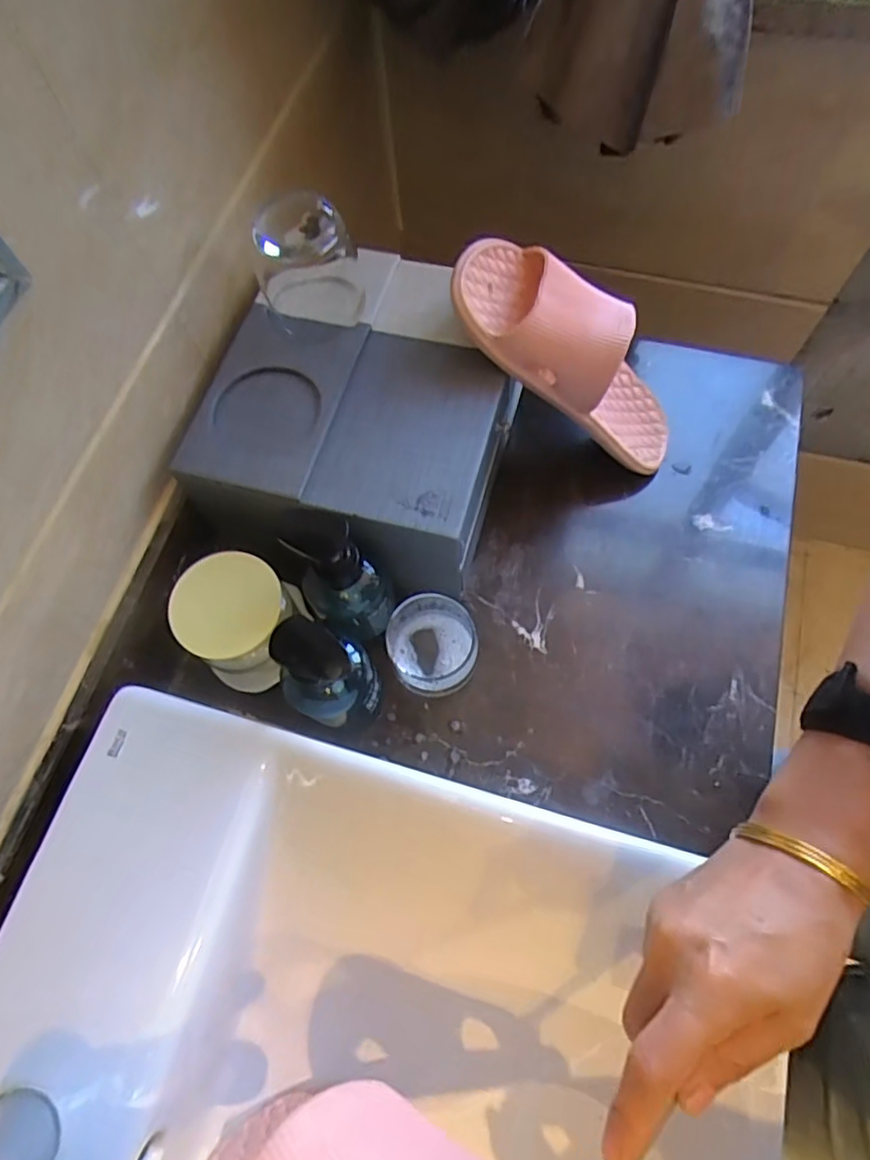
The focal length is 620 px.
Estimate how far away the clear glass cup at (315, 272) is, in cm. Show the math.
Edges: (292, 191), (292, 335)
True size parallel to the image plane ≈ 11.3 cm
Apparent size = 335 − 191 = 144 px
Depth = focal length × true size / apparent size = 620 × 11.3 / 144 = 48.7 cm
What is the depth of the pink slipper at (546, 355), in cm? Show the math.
Edges: (452, 271), (668, 445)
True size parallel to the image plane ≈ 22.9 cm
Apparent size = √((668 − 452)² + (445 − 271)²) = 277 px
Depth = focal length × true size / apparent size = 620 × 22.9 / 277 = 51.3 cm
